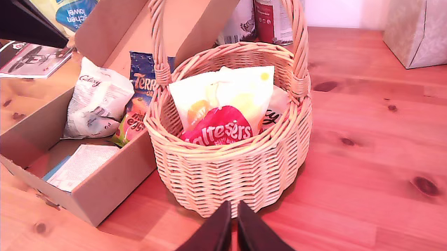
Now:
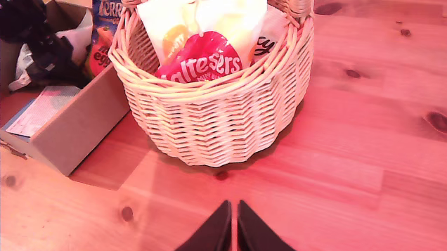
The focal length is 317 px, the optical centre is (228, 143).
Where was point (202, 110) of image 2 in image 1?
[219, 168]
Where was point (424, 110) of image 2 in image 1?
[411, 175]
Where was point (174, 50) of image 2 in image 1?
[197, 119]
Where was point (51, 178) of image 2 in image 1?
[79, 226]
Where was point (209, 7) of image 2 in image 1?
[227, 87]
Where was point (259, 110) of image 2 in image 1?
[267, 169]
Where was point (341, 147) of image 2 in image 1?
[338, 206]
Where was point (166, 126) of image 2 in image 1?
[188, 181]
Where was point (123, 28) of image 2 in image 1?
[156, 100]
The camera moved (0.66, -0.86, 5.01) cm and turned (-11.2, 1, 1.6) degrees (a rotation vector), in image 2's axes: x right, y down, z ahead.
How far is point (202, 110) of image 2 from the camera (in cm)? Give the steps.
Match in image 1: (219, 168)
Lens distortion: small
Corrected for the turn = (219, 168) rotated by (11.2, -1, -1.6) degrees = (213, 106)
Disparity in x = 213 − 202 = 11 px
Pixels from centre = 213 − 228 = -15 px
Depth = (focal length × move right − pixels from centre × move ahead) ÷ disparity = (317 × 0.66 − (-15) × 5.01) ÷ 11 = (209.22 − (-75.15)) ÷ 11 = 284.37 ÷ 11 = 25.9 cm
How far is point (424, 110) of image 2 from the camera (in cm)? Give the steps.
Match in image 1: (411, 175)
Lens distortion: small
Corrected for the turn = (411, 175) rotated by (11.2, -1, -1.6) degrees = (404, 108)
Disparity in x = 404 − 424 = -20 px
Pixels from centre = 404 − 228 = 176 px
Depth = (focal length × move right − pixels from centre × move ahead) ÷ disparity = (317 × 0.66 − 176 × 5.01) ÷ (-20) = (209.22 − 881.76) ÷ (-20) = -672.54 ÷ (-20) = 33.6 cm
